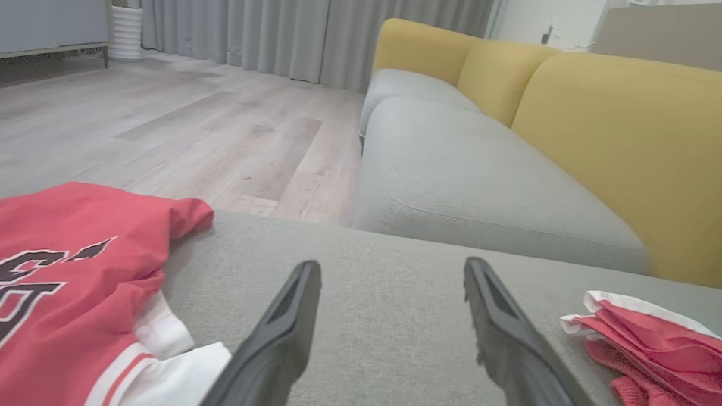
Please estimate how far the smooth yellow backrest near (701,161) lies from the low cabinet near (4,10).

2.73 meters.

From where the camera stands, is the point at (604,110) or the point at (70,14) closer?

The point at (604,110).

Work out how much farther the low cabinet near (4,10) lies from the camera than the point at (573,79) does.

0.62 meters.

